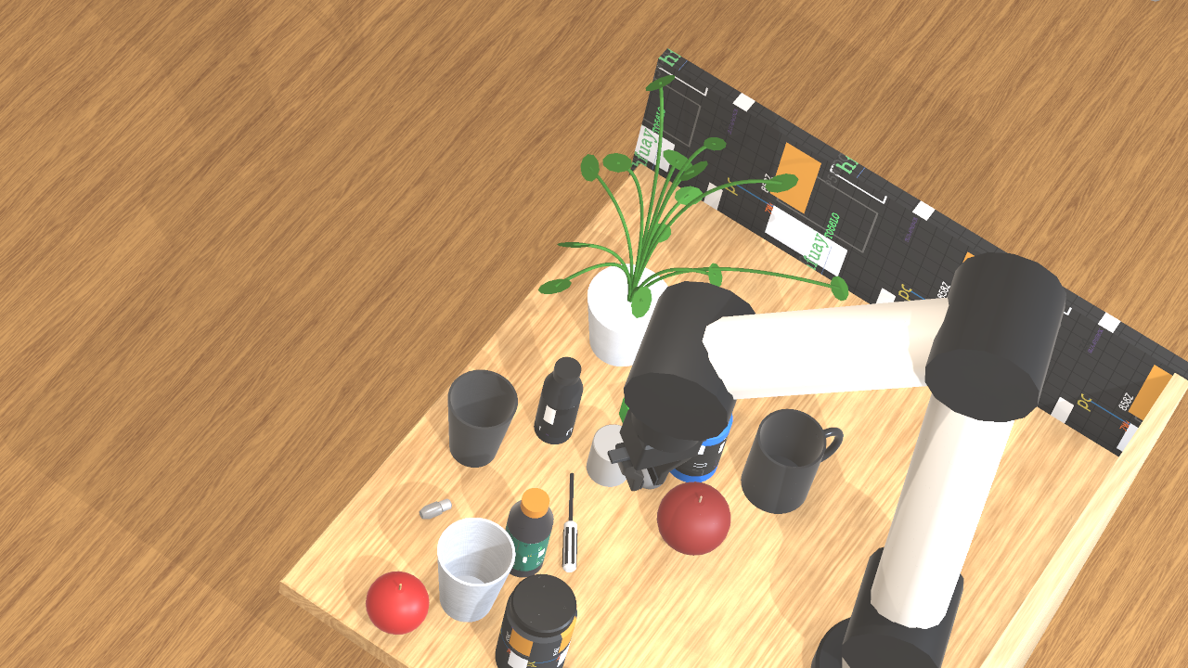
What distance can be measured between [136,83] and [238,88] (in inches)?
5.81

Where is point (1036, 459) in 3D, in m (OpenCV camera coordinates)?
(0.513, 0.146, 3.286)

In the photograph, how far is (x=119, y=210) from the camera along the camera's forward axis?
403.6cm

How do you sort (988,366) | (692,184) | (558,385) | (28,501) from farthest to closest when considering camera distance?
(28,501)
(692,184)
(558,385)
(988,366)

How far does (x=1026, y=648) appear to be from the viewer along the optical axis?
10.994ft

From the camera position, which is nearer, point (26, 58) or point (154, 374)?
point (154, 374)

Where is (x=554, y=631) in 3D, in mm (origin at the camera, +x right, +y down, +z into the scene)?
(-41, 308, 2928)

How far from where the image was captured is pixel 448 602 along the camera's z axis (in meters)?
3.036

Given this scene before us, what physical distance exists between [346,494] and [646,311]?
831mm

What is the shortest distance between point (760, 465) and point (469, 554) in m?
0.341

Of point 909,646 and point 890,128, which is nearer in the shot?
point 909,646

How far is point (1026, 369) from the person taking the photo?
2.477m

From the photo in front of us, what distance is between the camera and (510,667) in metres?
3.004

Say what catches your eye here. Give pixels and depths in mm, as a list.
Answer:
- bottle [530, 532]: 3027 mm
- cylinder [600, 457]: 3142 mm

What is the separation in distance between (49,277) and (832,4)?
4.295ft

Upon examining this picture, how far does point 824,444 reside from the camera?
3.137 metres

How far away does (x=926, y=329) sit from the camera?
2538 millimetres

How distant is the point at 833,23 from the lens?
441.7 cm
